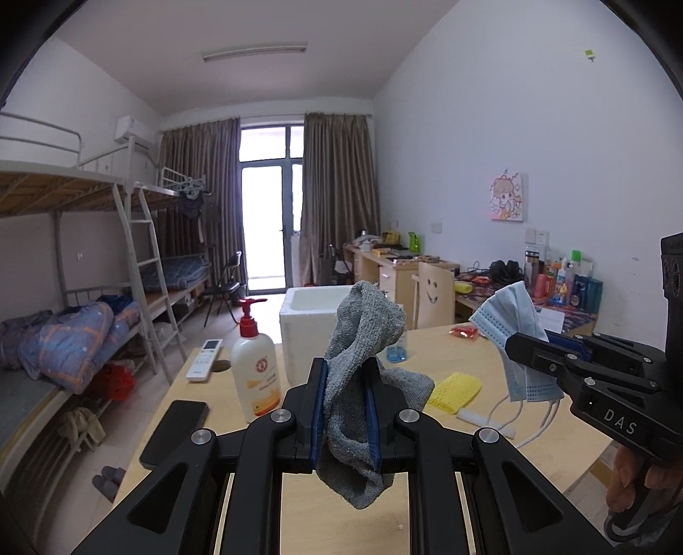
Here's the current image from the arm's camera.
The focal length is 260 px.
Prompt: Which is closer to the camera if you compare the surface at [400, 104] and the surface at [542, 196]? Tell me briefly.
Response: Going with the surface at [542, 196].

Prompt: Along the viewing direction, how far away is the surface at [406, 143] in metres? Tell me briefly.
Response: Close to 2.49 metres.

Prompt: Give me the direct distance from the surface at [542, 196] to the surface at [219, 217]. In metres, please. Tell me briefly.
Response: ~3.58 metres

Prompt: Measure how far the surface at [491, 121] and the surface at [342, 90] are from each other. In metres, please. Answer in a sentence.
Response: That's roughly 2.71 metres.

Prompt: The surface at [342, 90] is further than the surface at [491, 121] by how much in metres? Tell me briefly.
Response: Around 1.72 metres, I think.

